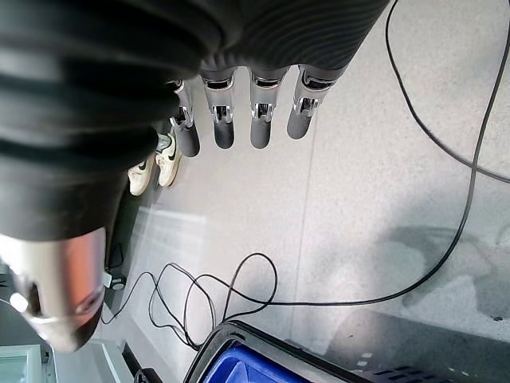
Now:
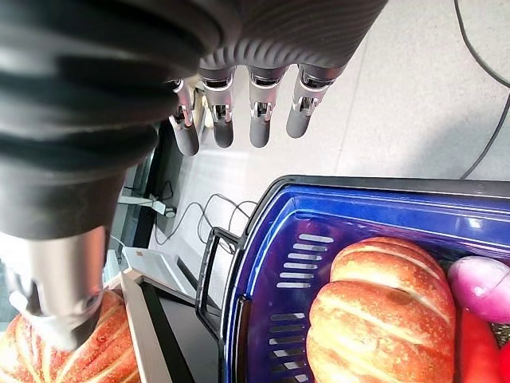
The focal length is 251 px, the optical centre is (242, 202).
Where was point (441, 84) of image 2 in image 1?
[396, 159]
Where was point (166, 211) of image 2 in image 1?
[113, 283]
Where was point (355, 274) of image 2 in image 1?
out of view
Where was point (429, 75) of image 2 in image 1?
[384, 150]
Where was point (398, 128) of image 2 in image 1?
[360, 203]
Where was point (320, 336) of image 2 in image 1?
out of view
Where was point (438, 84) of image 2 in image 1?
[394, 160]
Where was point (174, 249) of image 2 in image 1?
[121, 331]
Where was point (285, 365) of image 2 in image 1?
out of view
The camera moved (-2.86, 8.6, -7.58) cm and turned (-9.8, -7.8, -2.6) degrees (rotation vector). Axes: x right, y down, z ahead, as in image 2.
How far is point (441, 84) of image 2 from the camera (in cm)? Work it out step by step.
Match in image 1: (396, 159)
Lens distortion: small
Corrected for the turn = (396, 159) rotated by (9.8, 7.8, 2.6) degrees = (460, 115)
Parallax in y = 115 - 84 = 31 px
Pixels from centre = 115 - 202 = -87 px
Depth = (focal length * move down - pixels from centre * move ahead) / parallax = (251 * 8.6 - (-87) * (-7.58)) / 31 = (2158.6 - 659.46) / 31 = 1499.14 / 31 = 48.4 cm
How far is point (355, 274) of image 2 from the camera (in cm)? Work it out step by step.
Match in image 1: out of view, so can't triangulate
Estimated depth: about 26.1 cm
